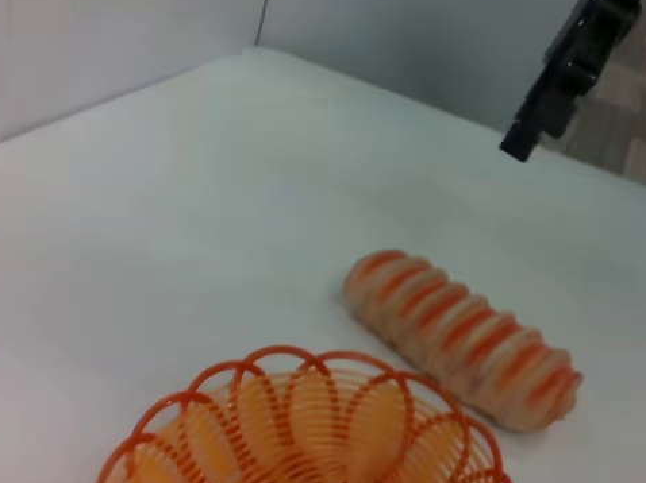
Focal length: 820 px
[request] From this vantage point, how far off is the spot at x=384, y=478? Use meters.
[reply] 0.346 meters
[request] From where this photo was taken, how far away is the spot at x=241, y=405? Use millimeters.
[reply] 335 millimeters
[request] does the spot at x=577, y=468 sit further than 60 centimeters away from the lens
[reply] no
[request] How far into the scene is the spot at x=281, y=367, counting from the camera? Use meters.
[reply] 0.437 meters
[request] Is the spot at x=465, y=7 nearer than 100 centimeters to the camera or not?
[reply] yes
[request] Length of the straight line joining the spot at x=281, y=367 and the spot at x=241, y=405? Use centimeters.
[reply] 10.3 centimeters
